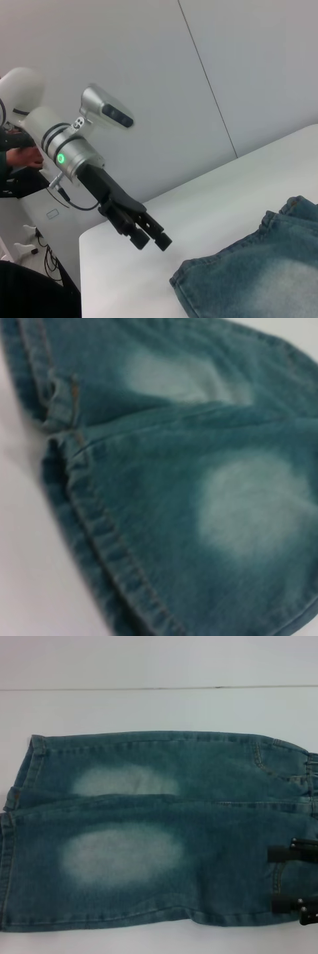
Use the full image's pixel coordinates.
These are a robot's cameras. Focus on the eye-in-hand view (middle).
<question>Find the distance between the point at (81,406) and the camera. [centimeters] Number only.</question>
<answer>26.5</answer>
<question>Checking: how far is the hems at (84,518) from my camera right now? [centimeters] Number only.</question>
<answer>24.4</answer>
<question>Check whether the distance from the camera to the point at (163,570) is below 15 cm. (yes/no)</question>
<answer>no</answer>
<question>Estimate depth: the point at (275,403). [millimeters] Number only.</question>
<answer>468</answer>
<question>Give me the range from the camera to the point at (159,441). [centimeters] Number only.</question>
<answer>29.5</answer>
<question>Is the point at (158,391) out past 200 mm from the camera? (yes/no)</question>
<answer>yes</answer>
